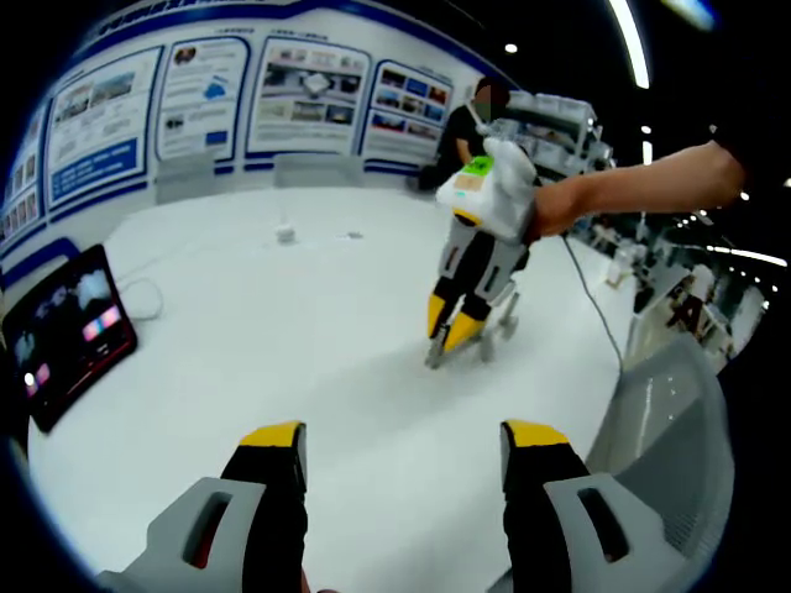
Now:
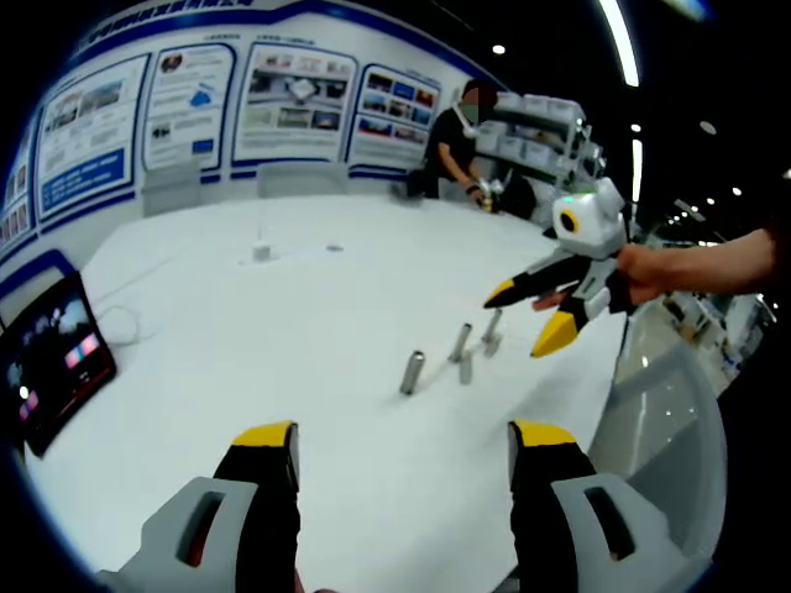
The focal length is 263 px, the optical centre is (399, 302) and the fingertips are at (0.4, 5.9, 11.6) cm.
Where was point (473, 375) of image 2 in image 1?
[492, 355]
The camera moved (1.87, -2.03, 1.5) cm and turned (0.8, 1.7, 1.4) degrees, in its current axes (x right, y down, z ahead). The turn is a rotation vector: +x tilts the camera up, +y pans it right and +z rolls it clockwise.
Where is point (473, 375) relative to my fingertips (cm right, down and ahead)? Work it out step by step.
Match in image 1: (492, 355)
Lens distortion: small
With the camera's turn undone = (492, 355) rotated by (-0.8, -1.7, -1.4) degrees = (485, 356)
Shift in y = 356 - 375 = -19 px
Pixels from centre = 356 - 302 = 54 px
Depth = (focal length · move down - pixels from centre · move ahead) / shift = (263 · (-2.03) - 54 · 1.5) / (-19) = (-533.89 - 81) / (-19) = -614.89 / (-19) = 32.4 cm
Right of the camera ≈ 9.7 cm
Down from the camera ≈ 9.6 cm
From the fingertips = (right, down, depth) - fingertips = (9.7, 9.6, 32.4) - (0.4, 5.9, 11.6) = (9.3, 3.7, 20.8) cm
If I closed now, would that point be between the fingertips? no
